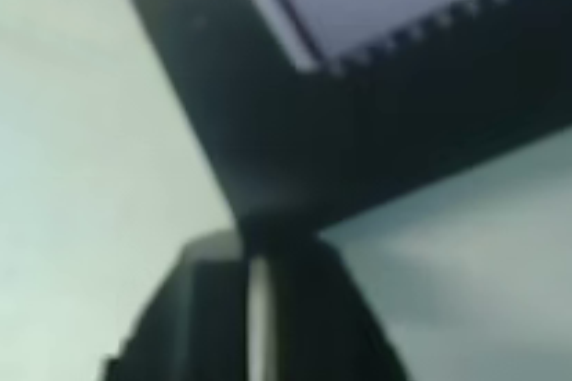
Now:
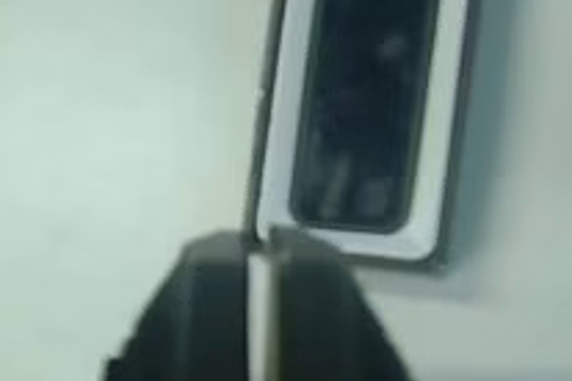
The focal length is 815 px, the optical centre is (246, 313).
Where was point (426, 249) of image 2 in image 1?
out of view
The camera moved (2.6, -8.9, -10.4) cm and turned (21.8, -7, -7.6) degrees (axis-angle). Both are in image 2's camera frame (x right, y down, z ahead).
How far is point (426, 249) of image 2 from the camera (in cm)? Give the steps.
Same point in image 1: out of view, so can't triangulate
Estimated depth ≈ 18.3 cm
